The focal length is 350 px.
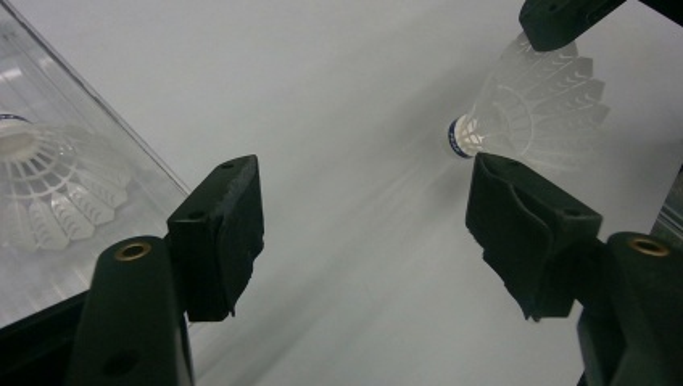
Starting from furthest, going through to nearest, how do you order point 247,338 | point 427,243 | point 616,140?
1. point 616,140
2. point 427,243
3. point 247,338

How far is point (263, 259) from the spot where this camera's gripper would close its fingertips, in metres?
0.11

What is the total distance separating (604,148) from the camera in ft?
0.93

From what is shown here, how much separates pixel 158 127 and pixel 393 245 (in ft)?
0.55

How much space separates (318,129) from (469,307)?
0.490 feet

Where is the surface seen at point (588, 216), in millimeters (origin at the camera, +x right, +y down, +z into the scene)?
(51, 5, 71)

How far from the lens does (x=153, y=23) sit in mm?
273

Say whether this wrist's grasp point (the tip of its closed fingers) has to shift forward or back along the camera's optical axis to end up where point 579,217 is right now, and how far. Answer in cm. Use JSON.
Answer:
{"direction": "back", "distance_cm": 3.6}

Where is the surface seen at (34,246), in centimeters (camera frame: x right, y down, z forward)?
(-15.3, 2.7, 17.3)

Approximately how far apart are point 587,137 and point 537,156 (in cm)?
2.3

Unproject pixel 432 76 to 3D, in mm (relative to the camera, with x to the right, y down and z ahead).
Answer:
(77, -99, 295)

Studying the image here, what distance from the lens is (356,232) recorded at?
0.690 ft

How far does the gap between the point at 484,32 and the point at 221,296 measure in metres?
0.36

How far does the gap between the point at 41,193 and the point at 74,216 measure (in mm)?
22

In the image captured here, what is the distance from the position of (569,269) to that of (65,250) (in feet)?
0.71

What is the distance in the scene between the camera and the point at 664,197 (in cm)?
26.8

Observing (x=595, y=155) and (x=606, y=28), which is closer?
(x=595, y=155)

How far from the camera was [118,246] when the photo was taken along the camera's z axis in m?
0.08

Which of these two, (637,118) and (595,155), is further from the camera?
(637,118)

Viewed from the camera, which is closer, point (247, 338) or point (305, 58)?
point (247, 338)

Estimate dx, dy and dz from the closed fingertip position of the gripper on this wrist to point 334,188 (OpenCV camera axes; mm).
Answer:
(-9, 2, 115)

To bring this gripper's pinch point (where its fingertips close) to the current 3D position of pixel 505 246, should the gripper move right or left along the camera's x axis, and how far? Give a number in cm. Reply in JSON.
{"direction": "right", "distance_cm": 3.7}

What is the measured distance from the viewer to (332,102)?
26.1 centimetres

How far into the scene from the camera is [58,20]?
0.26 metres

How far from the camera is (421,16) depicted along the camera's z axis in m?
0.34

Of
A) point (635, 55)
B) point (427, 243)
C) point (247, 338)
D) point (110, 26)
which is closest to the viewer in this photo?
point (247, 338)

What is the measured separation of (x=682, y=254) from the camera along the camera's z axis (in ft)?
0.22
